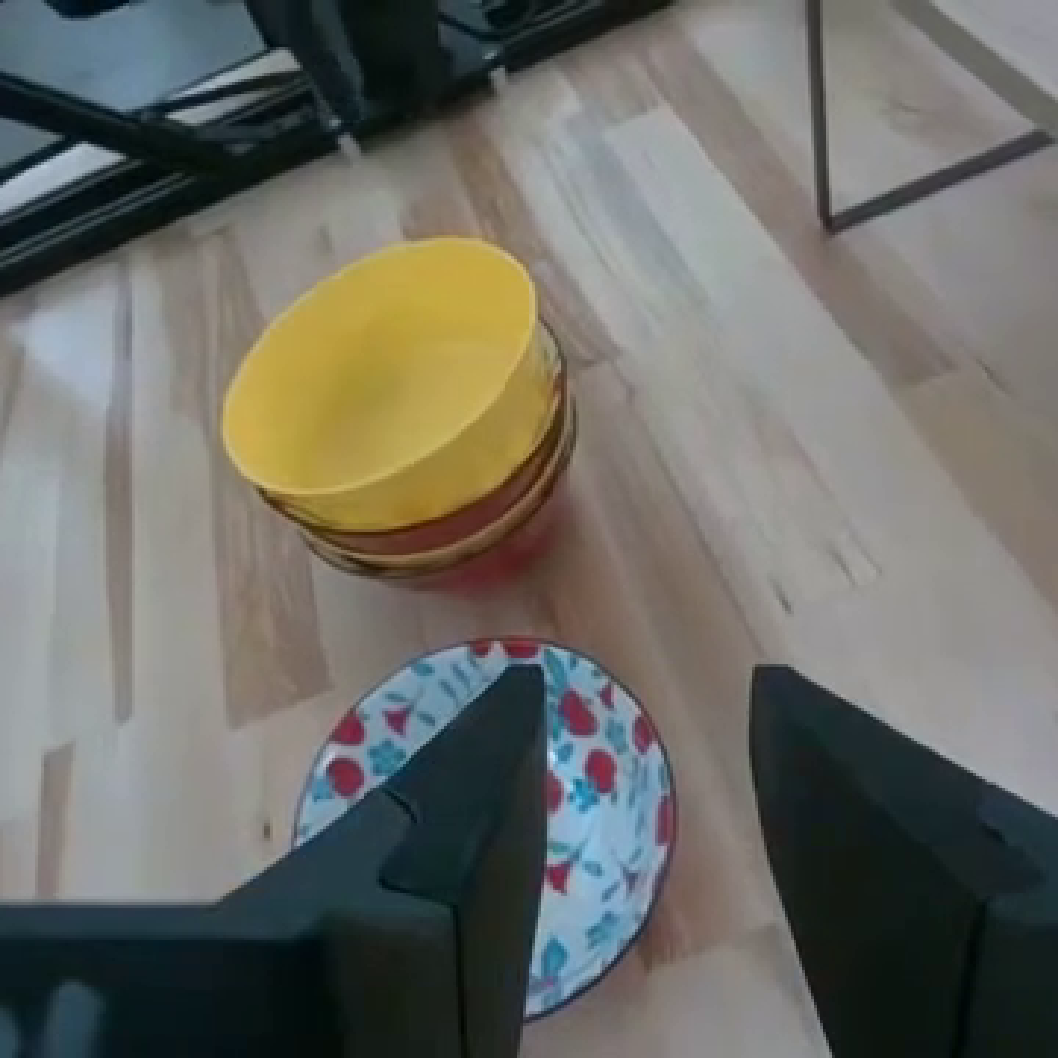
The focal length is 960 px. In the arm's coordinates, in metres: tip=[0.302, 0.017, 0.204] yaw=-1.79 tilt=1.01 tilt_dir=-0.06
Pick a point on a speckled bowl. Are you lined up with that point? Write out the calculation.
Speckled bowl: at (603, 789)
Going straight down, the gripper lands at: (776, 1029)
Gap right in the picture ≈ -0.045 m
Gap up in the picture ≈ 0.071 m
Picture right, in the arm's axes = (cos(yaw), sin(yaw)) = (cos(-1.79), sin(-1.79)) = (-0.217, -0.976)
Picture up, in the arm's axes = (-sin(yaw), cos(yaw)) = (0.976, -0.217)
Move = gap right × picture right + gap up × picture up = -0.045 × (-0.217, -0.976) + 0.071 × (0.976, -0.217) = (0.079, 0.029) m
Goal = tip + move = (0.302, 0.017) + (0.079, 0.029) = (0.381, 0.046) m
Distance to move = √(0.079² + 0.029²) = 0.084 m
Lined up (within 0.02 m)? 0.084 ≥ 0.02, so no
